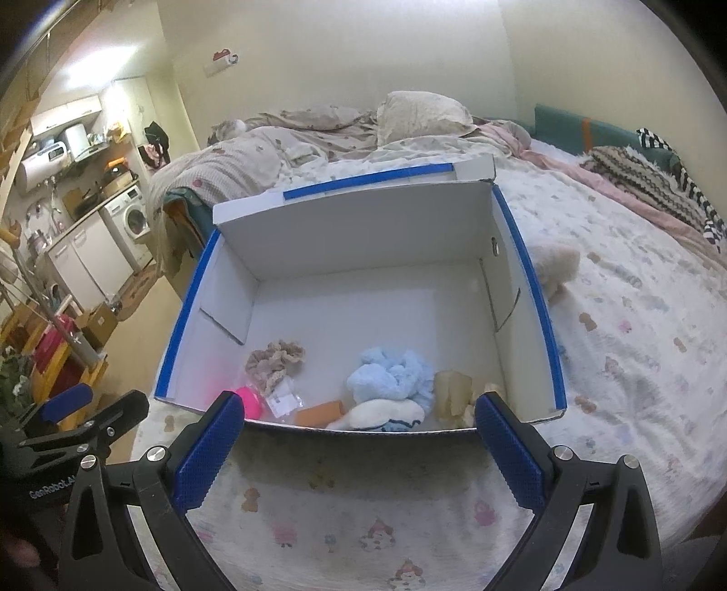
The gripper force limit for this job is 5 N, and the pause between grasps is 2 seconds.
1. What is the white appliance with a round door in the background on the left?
It is a front-loading washing machine.
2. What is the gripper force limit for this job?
The gripper force limit is 5 N.
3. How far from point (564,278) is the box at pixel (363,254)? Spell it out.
twenty-seven centimetres
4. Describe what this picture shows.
A gripper with blue-padded fingers reaches toward an open white box with blue-edged sides that holds several small items and sits on a bed with a printed cover, with a kitchen area in the background.
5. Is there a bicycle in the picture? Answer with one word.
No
